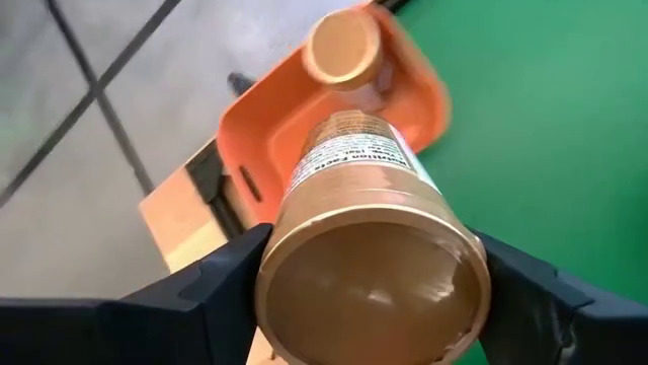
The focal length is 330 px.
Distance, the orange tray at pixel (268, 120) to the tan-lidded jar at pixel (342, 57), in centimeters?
14.2 cm
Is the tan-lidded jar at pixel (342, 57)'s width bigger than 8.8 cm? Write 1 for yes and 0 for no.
0
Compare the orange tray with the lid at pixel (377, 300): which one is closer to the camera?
the lid
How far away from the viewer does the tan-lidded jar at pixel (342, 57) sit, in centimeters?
26.3 cm
